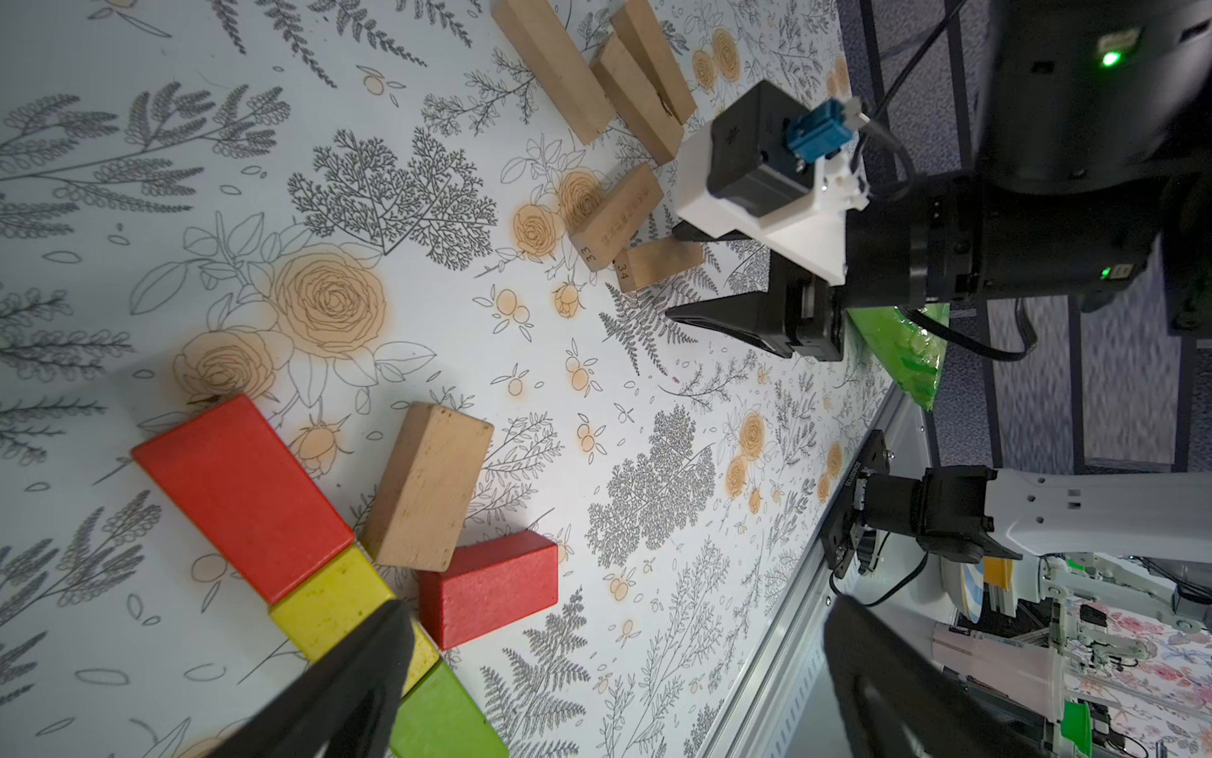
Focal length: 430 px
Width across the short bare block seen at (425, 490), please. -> 1.5 inches
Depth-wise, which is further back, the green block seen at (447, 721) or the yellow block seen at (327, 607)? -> the green block
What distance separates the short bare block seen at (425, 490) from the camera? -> 6.7 inches
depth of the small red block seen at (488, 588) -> 7.4 inches
